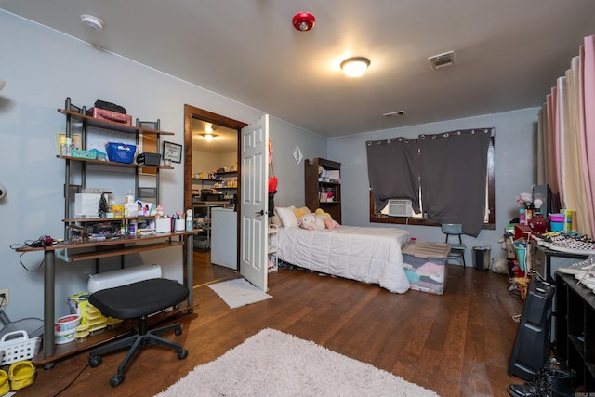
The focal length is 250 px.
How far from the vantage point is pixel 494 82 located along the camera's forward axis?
114 inches

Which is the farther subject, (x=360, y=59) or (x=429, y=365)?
(x=360, y=59)

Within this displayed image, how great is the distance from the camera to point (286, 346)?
1.84m

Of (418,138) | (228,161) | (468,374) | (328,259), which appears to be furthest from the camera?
(228,161)

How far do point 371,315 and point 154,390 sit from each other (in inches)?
70.1

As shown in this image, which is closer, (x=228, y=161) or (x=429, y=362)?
(x=429, y=362)

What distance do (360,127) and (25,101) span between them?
175 inches

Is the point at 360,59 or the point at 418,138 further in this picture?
the point at 418,138

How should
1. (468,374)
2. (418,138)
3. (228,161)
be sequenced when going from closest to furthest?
1. (468,374)
2. (418,138)
3. (228,161)

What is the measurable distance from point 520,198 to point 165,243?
165 inches

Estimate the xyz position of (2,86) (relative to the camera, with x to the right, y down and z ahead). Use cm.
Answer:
(-190, -73, 162)

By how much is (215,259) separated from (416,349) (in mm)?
3239

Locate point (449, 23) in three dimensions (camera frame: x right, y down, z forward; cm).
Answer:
(116, -134, 192)

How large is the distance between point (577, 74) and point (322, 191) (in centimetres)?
369

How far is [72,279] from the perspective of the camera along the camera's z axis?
2115mm

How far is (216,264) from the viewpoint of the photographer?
13.6 feet

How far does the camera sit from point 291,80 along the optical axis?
2.88m

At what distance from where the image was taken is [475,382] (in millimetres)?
1500

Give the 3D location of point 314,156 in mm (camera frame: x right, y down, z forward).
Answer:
(359, -874, 5250)

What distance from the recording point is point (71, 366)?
165 cm

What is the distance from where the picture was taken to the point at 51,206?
6.65ft

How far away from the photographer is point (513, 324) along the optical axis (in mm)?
2182

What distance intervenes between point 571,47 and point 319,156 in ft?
12.3
